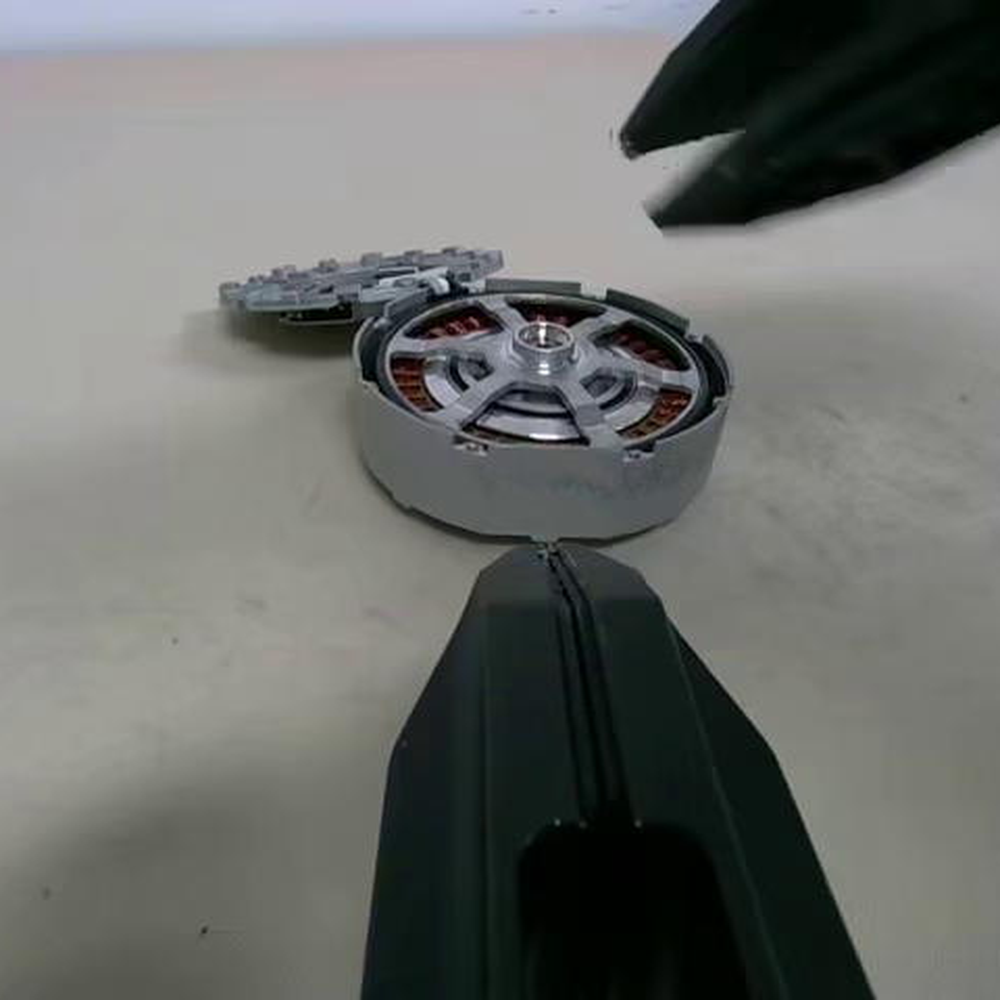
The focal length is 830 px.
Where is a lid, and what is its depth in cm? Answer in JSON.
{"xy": [359, 286], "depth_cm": 23.4}
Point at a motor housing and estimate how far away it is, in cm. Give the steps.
Pixel: (534, 480)
Edges: (354, 398), (724, 422)
Size in pixels = sqrt((724 - 354)**2 + (422 - 398)**2) = 371 px
True size ~ 8.4 cm
Distance from the camera = focal length * true size / size in pixels = 830 * 8.4 / 371 = 18.8 cm
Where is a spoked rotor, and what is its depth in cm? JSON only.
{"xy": [538, 369], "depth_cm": 19.6}
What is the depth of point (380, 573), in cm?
17.7
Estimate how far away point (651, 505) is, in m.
0.184
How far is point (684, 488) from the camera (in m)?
0.189
